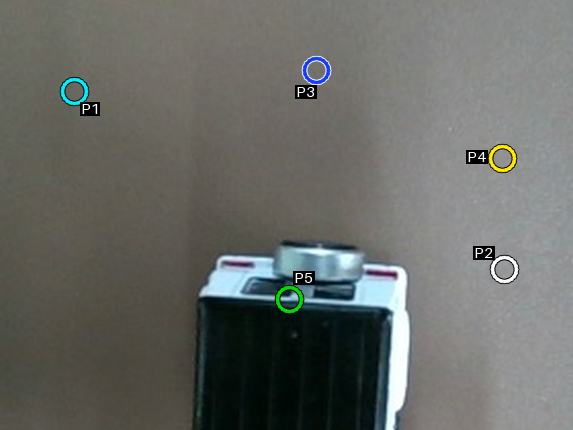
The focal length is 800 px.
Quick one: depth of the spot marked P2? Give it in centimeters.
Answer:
21.5
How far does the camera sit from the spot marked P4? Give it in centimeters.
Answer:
21.5
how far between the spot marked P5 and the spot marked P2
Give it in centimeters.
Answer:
7.4
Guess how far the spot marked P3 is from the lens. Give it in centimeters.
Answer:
22.0
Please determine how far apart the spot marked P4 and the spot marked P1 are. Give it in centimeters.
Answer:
11.9
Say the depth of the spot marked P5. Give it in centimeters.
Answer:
17.1
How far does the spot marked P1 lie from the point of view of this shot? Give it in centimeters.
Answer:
22.7
